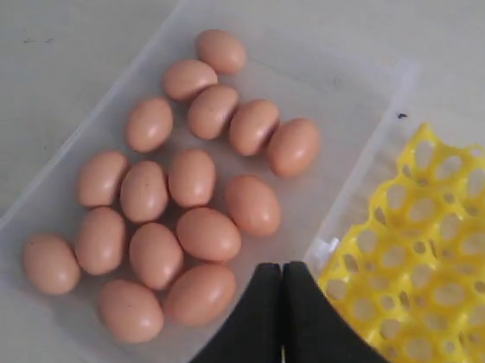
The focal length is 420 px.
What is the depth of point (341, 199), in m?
0.395
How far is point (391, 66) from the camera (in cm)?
44.5
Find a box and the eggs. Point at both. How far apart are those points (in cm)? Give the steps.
Box: pixel (363, 170), depth ≈ 40.4 cm
Eggs: pixel (252, 206), depth ≈ 34.8 cm
Gap in the image plane ≈ 10.6 cm
Depth gap = 40.4 − 34.8 = 5.6 cm
Straight-line distance = √(gap in the image plane² + depth gap²) = √(10.6² + 5.6²) = 12.0 cm
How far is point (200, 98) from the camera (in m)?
0.400
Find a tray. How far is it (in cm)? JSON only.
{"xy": [467, 271], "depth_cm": 32.7}
